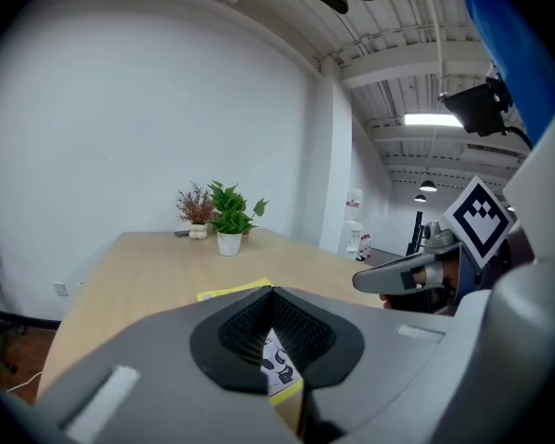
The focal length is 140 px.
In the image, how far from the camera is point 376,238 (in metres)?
4.24

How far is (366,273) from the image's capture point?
15.2cm

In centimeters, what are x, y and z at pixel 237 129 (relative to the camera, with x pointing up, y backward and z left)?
(67.3, -89.5, 28.1)

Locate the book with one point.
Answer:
(236, 291)

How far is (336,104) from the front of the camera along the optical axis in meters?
1.29

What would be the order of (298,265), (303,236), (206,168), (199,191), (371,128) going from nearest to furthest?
(298,265) → (199,191) → (206,168) → (303,236) → (371,128)

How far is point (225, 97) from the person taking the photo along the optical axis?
76.6cm

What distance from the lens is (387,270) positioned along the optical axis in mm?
132

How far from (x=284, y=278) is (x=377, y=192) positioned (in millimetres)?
4394

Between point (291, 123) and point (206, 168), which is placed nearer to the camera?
point (206, 168)

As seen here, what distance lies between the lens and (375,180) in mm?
3367

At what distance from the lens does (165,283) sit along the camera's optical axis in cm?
30.2

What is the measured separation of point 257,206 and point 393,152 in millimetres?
5283

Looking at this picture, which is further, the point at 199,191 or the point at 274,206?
the point at 274,206

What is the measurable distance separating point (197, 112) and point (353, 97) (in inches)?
108.08

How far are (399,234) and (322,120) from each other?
5.03 m

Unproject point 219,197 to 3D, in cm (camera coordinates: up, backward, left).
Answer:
(9.1, -49.9, 21.4)

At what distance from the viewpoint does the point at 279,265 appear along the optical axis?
54.3cm
